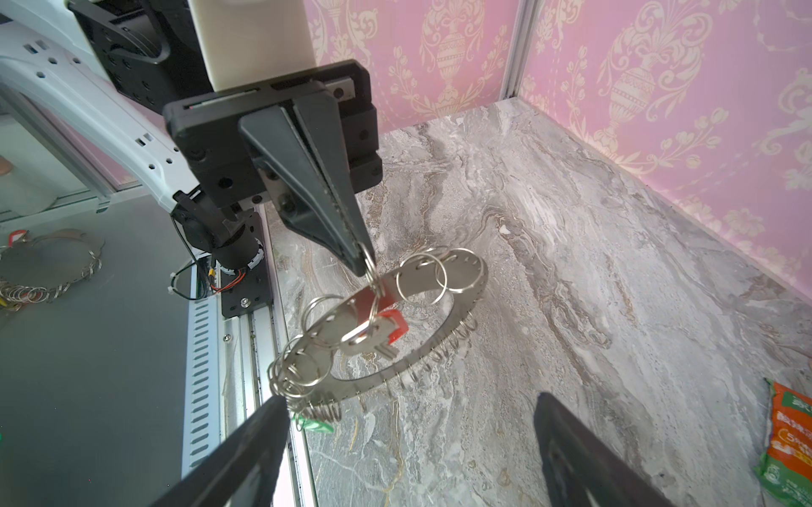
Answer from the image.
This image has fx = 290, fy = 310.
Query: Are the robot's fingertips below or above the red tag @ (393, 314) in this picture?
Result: below
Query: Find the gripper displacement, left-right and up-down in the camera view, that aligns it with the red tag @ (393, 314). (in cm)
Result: 0.5 cm left; 0.4 cm up
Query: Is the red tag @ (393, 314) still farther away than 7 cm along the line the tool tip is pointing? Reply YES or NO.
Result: NO
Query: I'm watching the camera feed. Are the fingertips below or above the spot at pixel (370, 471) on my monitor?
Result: above
